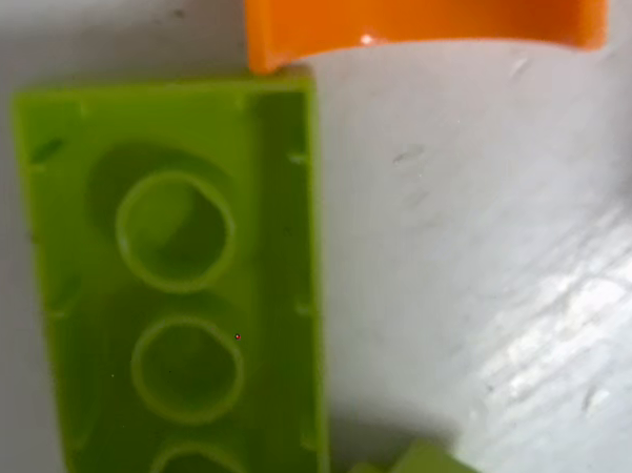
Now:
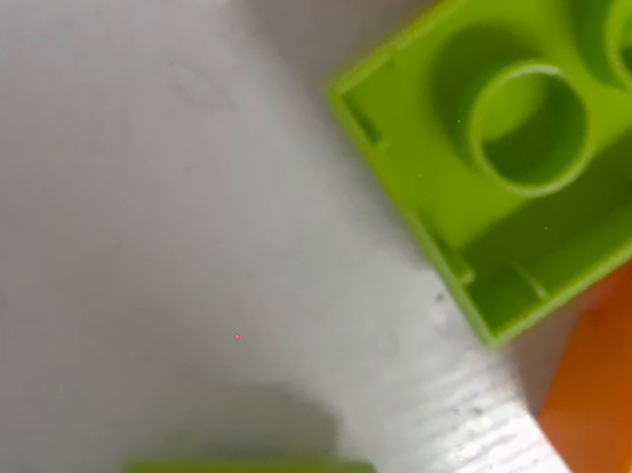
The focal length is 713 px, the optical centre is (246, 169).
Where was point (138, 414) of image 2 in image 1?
out of view
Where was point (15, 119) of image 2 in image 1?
out of view
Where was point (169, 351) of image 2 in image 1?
out of view
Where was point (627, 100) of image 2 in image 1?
out of view
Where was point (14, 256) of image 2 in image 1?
out of view
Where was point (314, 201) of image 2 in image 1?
out of view
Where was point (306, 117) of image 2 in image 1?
out of view
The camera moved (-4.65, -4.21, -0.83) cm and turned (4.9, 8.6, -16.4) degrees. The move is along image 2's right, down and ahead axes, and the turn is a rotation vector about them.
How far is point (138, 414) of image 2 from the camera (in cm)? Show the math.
Match in image 1: out of view, so can't triangulate
Estimated depth ≈ 9.2 cm
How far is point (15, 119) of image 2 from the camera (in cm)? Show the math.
Match in image 1: out of view, so can't triangulate
Estimated depth ≈ 8.5 cm
